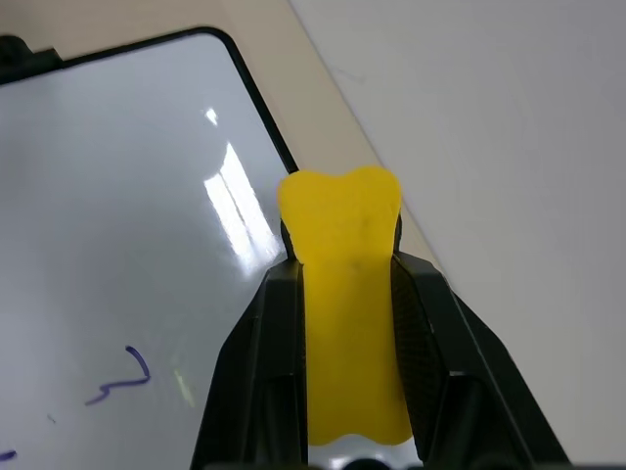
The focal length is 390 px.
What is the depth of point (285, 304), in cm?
7.1
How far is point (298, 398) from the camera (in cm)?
6.2
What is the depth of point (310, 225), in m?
0.10
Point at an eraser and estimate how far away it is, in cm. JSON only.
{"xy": [348, 293], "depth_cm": 9.1}
